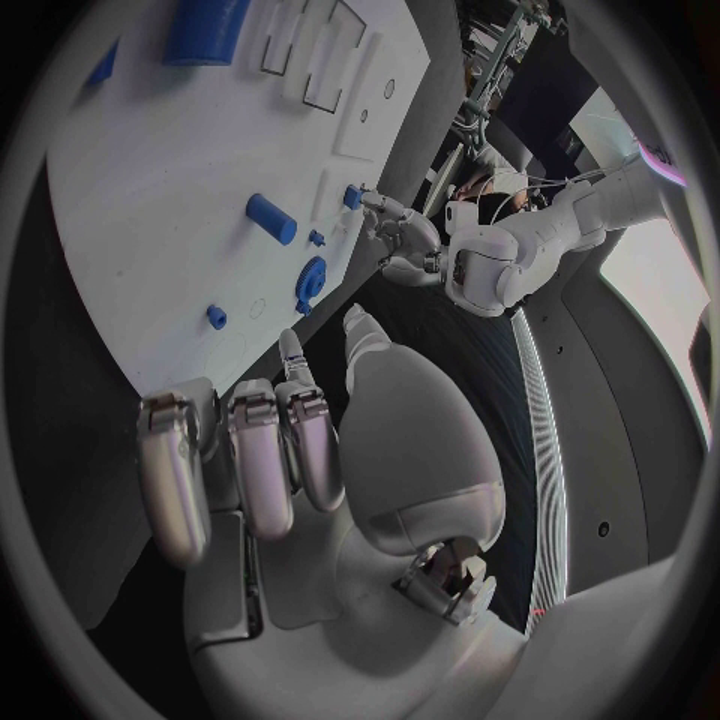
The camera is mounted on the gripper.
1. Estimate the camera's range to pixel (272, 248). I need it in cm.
17.3
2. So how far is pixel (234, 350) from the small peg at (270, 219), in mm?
147
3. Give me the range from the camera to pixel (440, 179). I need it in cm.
126.5
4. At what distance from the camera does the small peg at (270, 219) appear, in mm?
113
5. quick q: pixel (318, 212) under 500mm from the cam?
Yes.
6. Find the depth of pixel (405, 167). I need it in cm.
36.6
